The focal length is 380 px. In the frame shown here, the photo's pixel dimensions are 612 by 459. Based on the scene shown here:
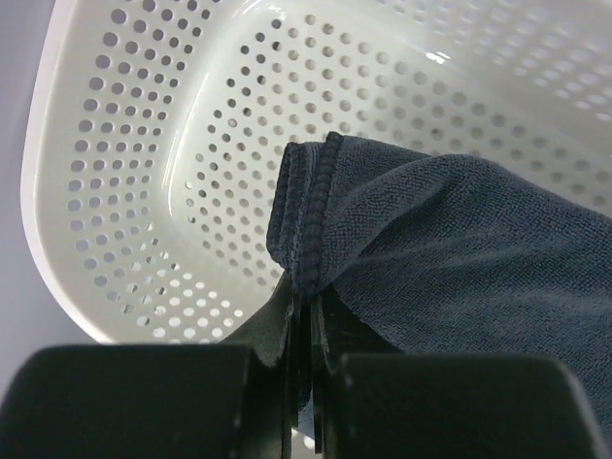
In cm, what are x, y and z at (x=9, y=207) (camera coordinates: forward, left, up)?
(21.1, 16.4, 1.2)

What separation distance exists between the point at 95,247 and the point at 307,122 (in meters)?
0.145

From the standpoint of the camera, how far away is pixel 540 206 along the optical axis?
0.523 ft

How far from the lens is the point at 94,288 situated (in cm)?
21.8

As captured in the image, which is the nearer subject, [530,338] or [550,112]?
[530,338]

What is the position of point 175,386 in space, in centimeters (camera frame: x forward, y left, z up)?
(3.2, 1.1, -1.3)

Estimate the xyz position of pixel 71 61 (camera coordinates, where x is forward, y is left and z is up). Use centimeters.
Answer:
(17.6, 10.9, 7.8)

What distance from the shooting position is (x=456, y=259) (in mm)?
163

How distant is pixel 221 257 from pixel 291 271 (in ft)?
0.525

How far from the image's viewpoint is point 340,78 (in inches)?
8.38

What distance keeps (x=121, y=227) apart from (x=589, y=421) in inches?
9.83

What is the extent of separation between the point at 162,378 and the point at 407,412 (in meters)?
0.021

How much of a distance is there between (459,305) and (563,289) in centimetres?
4.8

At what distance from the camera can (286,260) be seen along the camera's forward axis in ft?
0.389

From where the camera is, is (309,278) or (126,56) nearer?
(309,278)

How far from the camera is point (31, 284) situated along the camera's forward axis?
0.851ft

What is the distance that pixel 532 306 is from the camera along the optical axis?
165 millimetres

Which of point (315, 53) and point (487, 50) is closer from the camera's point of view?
point (487, 50)

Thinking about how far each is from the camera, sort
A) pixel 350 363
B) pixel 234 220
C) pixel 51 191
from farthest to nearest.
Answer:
pixel 234 220 → pixel 51 191 → pixel 350 363

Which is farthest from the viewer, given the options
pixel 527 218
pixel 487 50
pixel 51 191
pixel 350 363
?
pixel 51 191

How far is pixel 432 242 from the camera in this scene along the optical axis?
161 millimetres

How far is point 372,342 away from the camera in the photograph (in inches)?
3.13
